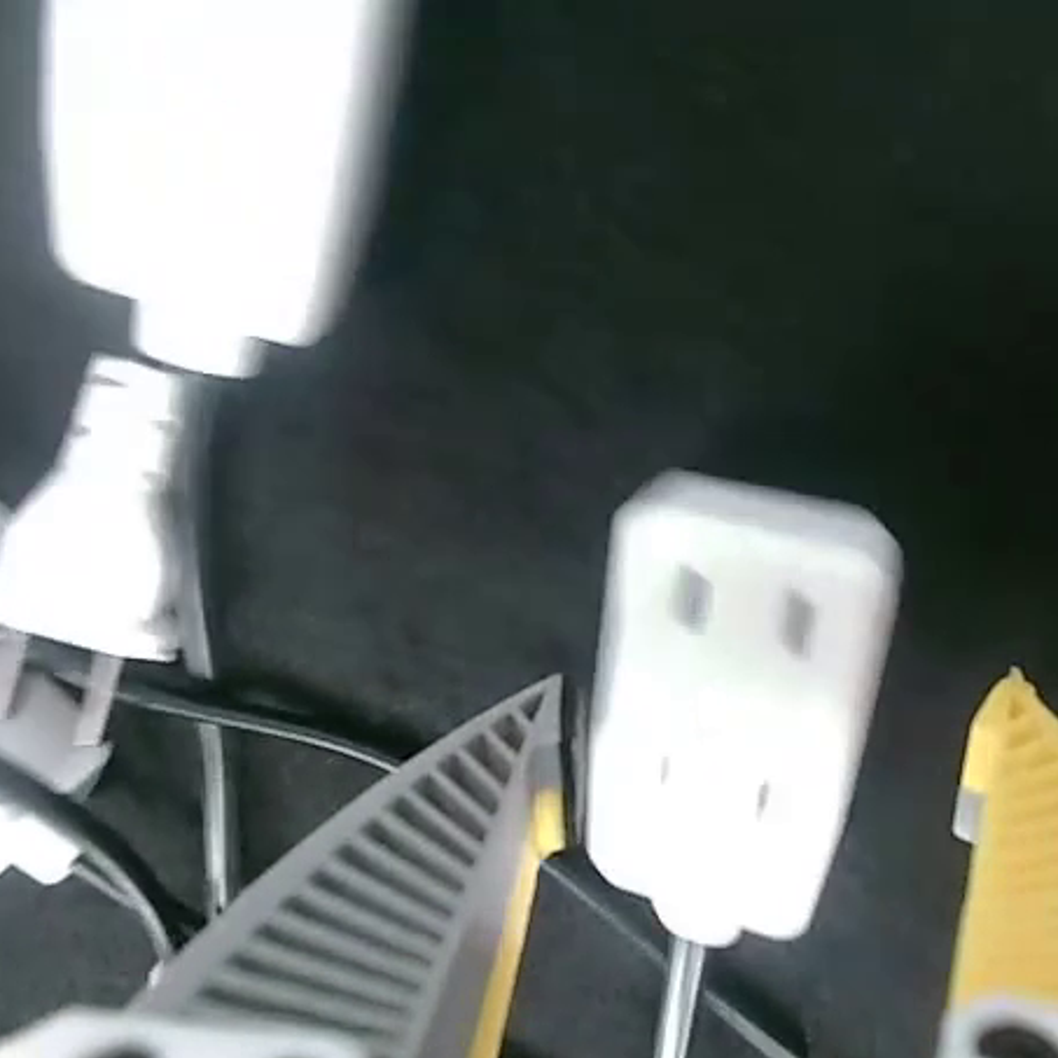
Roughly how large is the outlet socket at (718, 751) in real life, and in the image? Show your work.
Actual size ~ 6.0 cm
Edges: (684, 937), (768, 490)
Size in pixels = sqrt((768 - 684)**2 + (937 - 490)**2) = 455 px
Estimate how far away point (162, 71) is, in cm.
11.7
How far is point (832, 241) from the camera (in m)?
0.13
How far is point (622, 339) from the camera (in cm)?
14.1
